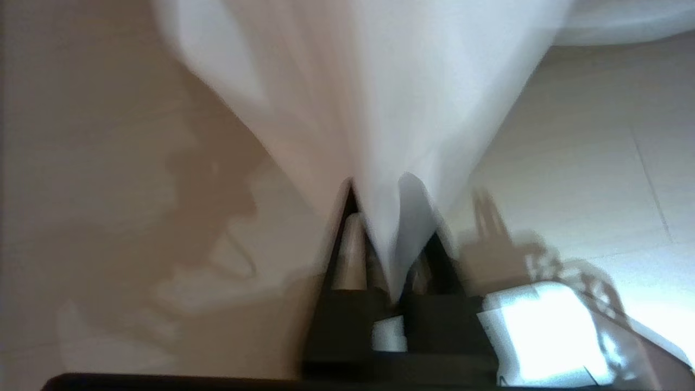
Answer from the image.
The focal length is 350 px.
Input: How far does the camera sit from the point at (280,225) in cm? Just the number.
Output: 64.3
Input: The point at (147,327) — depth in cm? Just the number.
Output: 62.9
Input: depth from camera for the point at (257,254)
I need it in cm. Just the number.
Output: 63.8
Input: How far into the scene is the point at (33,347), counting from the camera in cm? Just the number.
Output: 62.4
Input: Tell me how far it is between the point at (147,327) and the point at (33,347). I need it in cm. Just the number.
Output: 20.4
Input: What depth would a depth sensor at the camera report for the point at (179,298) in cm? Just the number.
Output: 63.3
